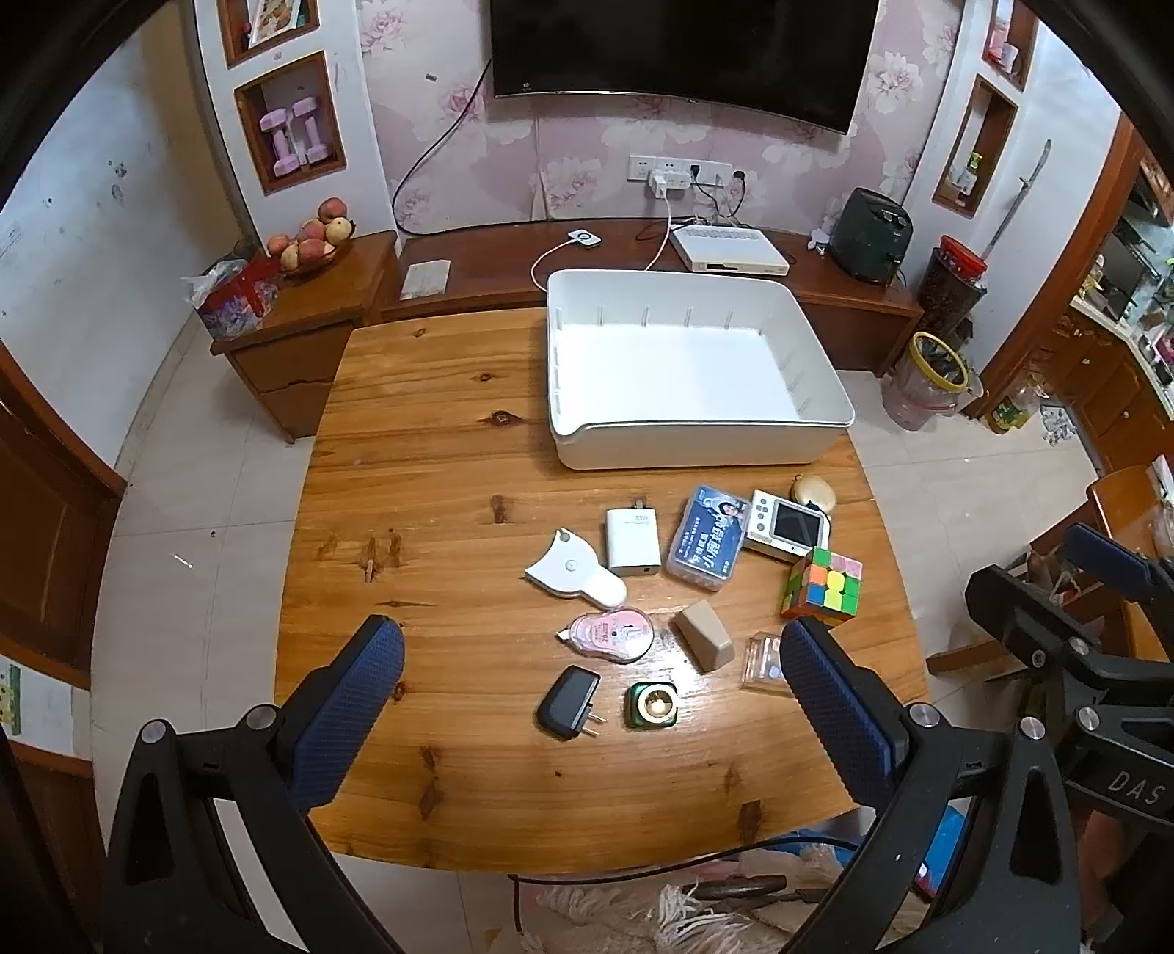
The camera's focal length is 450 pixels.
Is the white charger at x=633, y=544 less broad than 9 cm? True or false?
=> true
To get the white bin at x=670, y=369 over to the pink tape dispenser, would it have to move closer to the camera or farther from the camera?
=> closer
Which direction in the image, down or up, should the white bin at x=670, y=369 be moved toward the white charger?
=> down
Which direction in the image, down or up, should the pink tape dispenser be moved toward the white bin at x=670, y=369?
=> up
